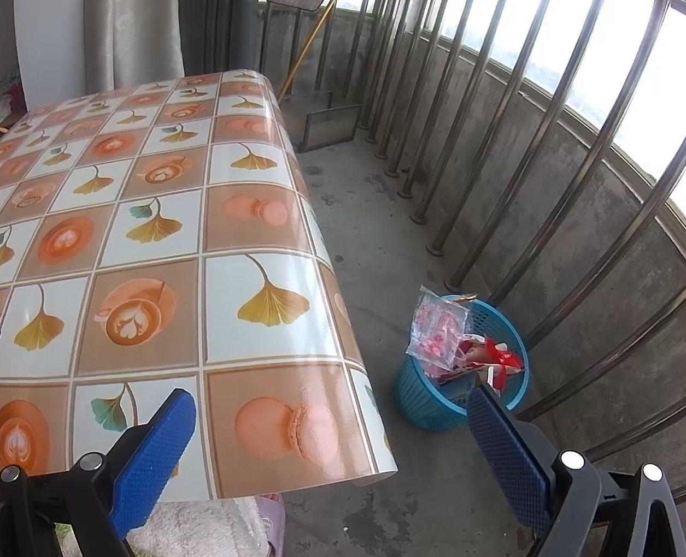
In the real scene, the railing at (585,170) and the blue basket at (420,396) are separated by 535 millimetres, point to point.
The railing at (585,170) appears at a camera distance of 498 millimetres.
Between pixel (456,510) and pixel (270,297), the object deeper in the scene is pixel (456,510).
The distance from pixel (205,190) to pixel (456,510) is 725 millimetres.
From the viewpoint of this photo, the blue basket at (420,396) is 551 millimetres away.
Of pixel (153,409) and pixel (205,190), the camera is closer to pixel (153,409).
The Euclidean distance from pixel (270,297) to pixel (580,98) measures 831 millimetres.
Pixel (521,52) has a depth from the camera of 577 millimetres.
